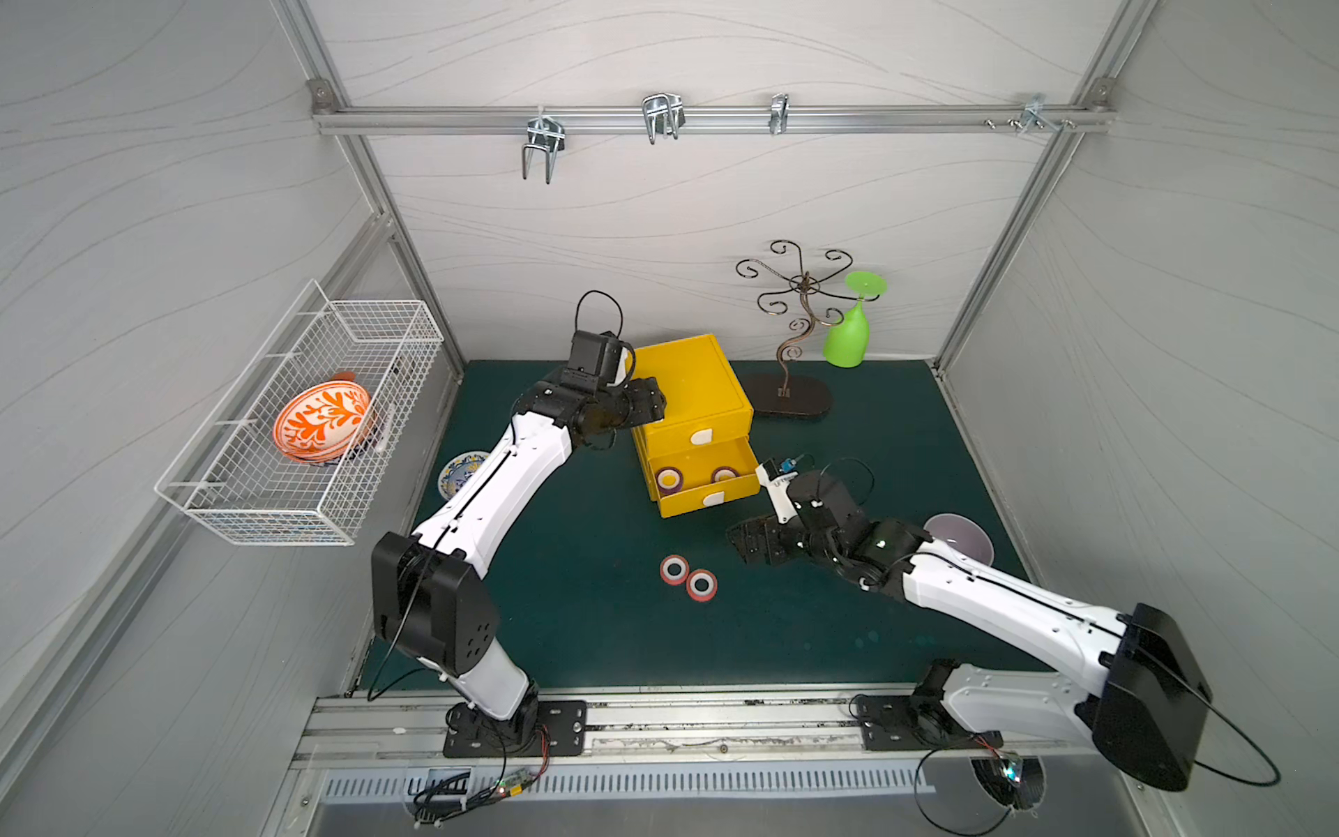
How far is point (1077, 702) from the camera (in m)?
0.489
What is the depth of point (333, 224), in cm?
84.2
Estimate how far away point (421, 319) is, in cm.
78.2
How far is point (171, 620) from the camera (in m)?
0.563
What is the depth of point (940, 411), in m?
1.159
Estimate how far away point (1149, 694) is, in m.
0.402
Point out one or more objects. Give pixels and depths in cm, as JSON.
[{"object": "white wire basket", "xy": [304, 442], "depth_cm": 65.7}, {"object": "green plastic wine glass", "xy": [845, 342], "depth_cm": 97.5}, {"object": "bronze scroll metal stand", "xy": [781, 393], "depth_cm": 115.4}, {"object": "aluminium top rail", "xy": [1093, 121], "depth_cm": 80.6}, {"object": "orange white patterned bowl", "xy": [322, 422], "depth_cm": 68.3}, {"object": "aluminium base rail", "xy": [623, 730], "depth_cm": 76.1}]
